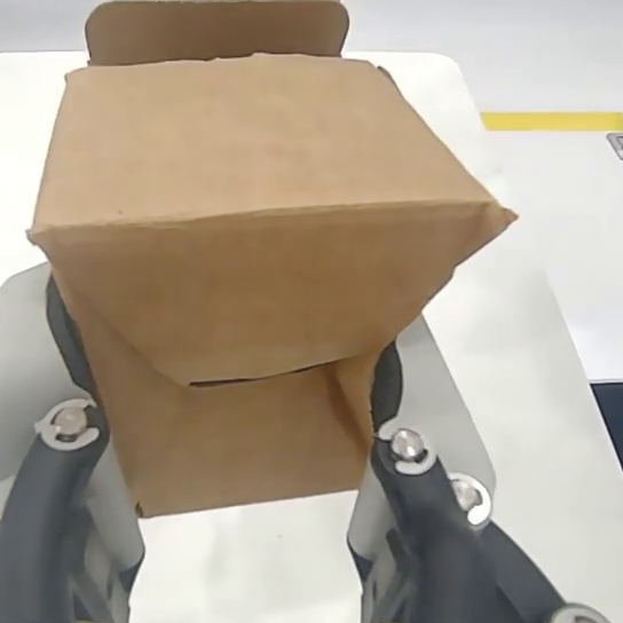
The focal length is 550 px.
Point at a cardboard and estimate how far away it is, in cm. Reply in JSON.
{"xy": [246, 218], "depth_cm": 8.3}
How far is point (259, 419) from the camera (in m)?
0.120
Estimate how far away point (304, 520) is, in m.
0.298
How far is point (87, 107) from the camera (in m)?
0.110
